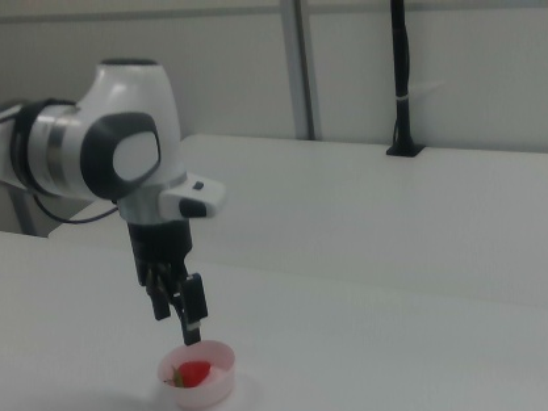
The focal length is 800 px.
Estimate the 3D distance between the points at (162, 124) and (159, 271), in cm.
19.7
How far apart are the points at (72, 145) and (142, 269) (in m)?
0.279
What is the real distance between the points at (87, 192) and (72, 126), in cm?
6.8
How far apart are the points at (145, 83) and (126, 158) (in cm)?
9.3
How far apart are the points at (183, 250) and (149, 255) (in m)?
0.042
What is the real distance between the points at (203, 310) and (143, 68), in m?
0.292
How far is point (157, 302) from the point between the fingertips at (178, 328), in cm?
4.9
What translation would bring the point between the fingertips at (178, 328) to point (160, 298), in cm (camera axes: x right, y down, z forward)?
-2.5, -4.0, 1.7
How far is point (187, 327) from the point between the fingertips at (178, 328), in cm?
5.5
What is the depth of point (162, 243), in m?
0.957
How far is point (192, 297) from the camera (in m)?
0.968
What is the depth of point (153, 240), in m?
0.955
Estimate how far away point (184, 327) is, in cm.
100.6
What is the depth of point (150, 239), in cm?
95.5
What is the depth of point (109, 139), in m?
0.813
